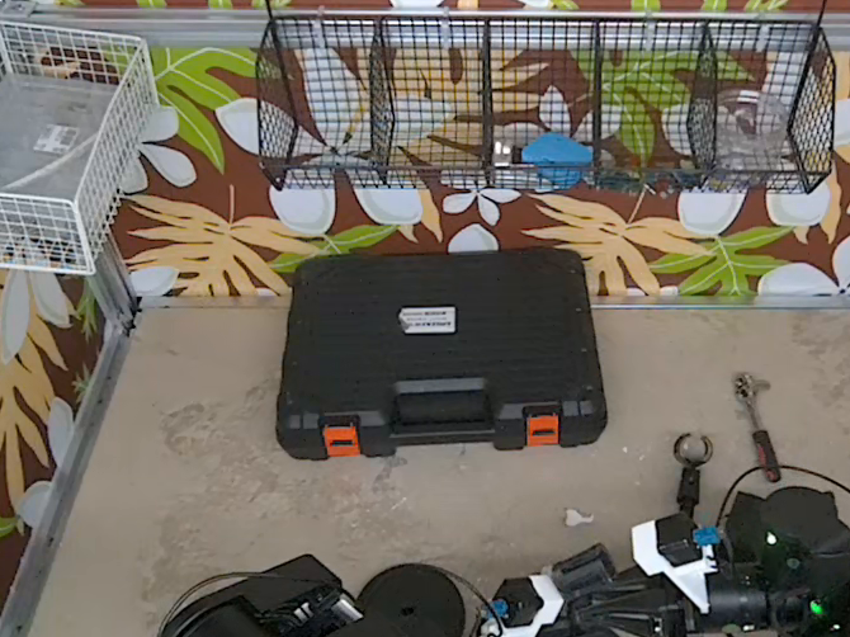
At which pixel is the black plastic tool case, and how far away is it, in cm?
(381, 349), 108.7 cm
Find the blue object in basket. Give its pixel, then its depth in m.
(561, 160), 0.965 m
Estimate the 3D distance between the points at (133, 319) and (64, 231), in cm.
47.8
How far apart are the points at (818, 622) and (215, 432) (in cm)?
71.4
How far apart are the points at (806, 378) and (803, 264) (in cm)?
17.1
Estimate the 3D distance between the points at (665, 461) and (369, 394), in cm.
34.6
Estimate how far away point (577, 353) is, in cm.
107.8
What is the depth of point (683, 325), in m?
1.216
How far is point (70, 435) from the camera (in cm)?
115.0
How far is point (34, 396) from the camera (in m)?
1.066
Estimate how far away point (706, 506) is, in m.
1.007
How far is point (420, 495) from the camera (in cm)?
104.9
